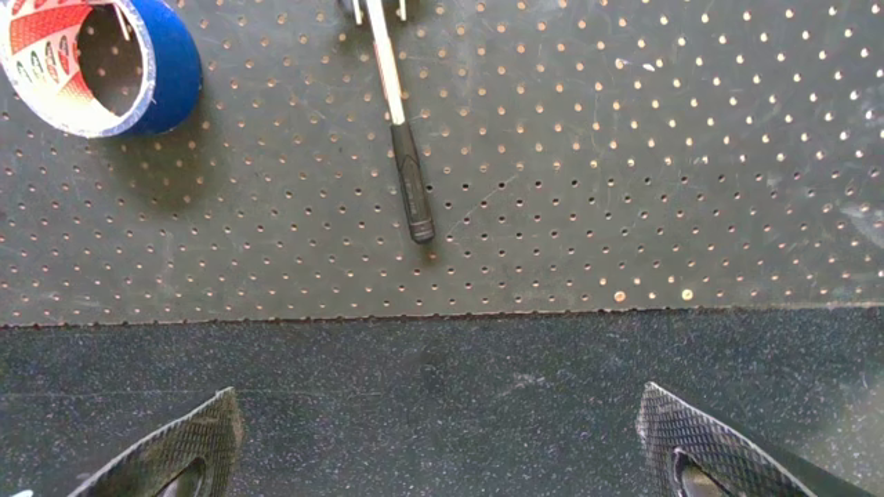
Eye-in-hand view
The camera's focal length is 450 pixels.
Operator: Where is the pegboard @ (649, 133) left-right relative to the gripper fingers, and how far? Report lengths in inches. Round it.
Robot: 5 in right, more or less.
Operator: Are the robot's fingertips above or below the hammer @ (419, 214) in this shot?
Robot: The robot's fingertips appear below the hammer @ (419, 214) in the shot.
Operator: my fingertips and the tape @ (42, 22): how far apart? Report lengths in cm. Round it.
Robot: That's about 33 cm.
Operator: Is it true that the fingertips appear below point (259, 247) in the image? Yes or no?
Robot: Yes.
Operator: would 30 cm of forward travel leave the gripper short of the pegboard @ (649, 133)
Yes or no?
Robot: no
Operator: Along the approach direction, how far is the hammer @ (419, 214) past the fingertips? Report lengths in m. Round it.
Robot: About 0.23 m, forward only.
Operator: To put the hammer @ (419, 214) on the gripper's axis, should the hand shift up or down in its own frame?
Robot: Go down.
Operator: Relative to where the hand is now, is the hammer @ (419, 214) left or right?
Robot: I'm going with left.
